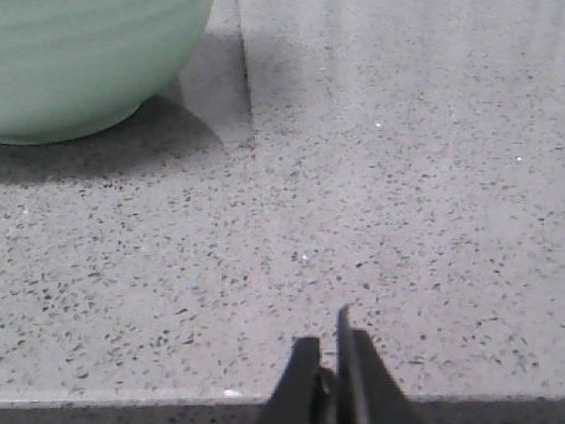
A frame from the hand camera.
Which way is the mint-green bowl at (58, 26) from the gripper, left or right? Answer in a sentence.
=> To center on the mint-green bowl at (58, 26), the arm must translate left.
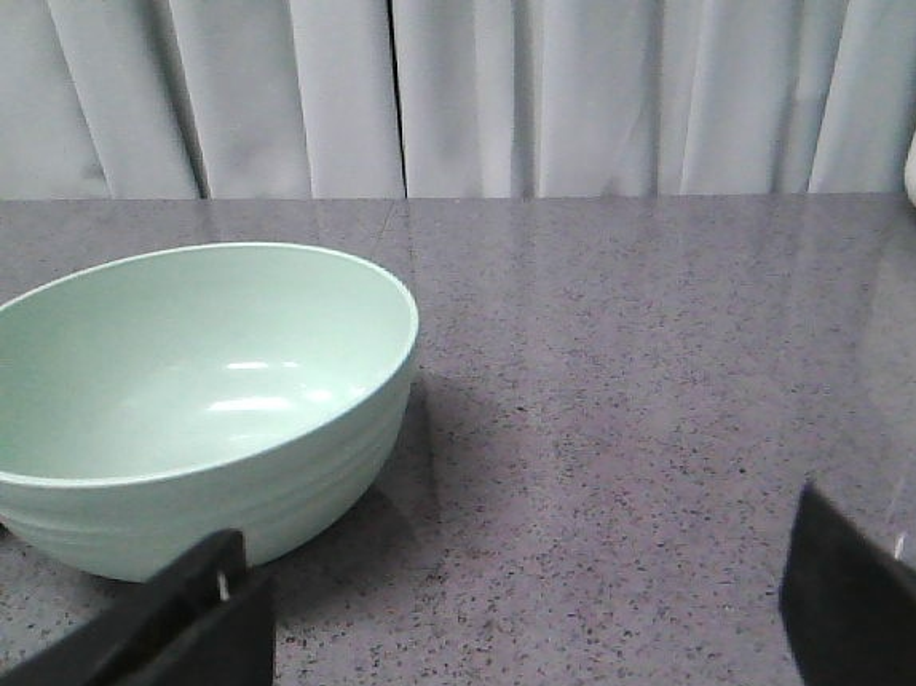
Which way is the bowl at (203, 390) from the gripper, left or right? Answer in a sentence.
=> To center on the bowl at (203, 390), the arm must translate left.
